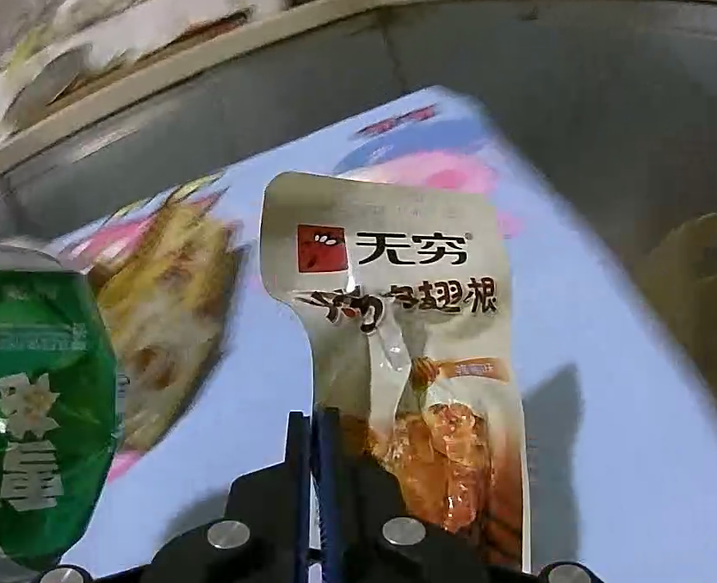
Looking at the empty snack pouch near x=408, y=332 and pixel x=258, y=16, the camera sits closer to the empty snack pouch near x=408, y=332.
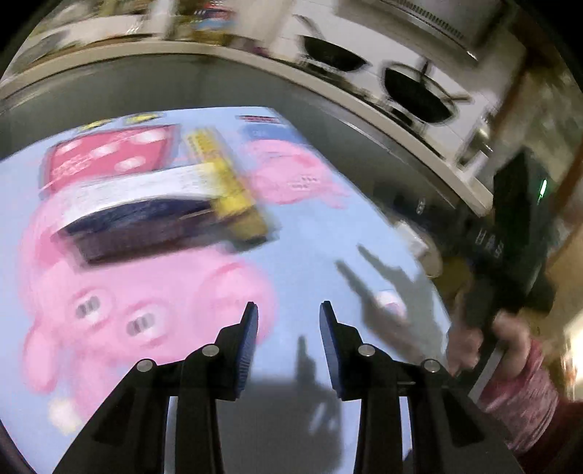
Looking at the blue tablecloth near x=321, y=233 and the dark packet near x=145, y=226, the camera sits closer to the dark packet.
